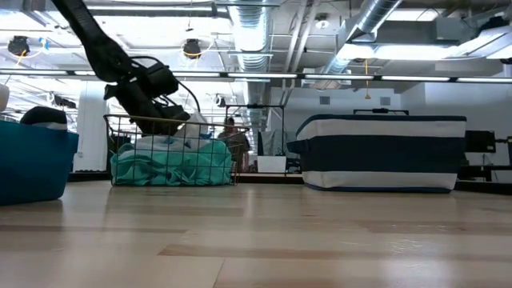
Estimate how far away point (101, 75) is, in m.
0.527
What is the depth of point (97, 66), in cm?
51.8
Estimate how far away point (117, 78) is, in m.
0.525
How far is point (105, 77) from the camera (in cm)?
52.5
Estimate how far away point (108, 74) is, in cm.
51.0
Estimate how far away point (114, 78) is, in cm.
52.6
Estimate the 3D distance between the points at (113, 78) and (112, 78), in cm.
0.2
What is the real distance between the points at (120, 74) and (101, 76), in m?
0.039
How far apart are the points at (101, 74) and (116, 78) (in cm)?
3.1
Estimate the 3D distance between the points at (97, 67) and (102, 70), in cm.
2.0
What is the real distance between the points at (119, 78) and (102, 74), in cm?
3.2
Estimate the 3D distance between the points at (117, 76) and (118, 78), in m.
0.004
